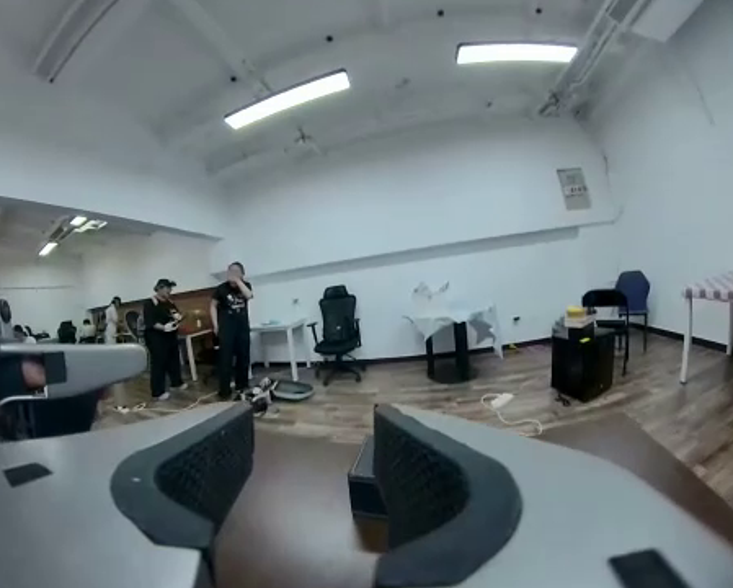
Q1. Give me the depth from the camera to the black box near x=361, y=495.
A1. Around 36.5 cm.

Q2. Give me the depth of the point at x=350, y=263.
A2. Around 372.7 cm.

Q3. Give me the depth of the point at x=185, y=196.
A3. Around 285.8 cm.

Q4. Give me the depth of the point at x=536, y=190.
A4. Around 325.1 cm.

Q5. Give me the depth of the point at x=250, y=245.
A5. Around 385.6 cm.

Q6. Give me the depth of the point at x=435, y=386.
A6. Around 272.1 cm.

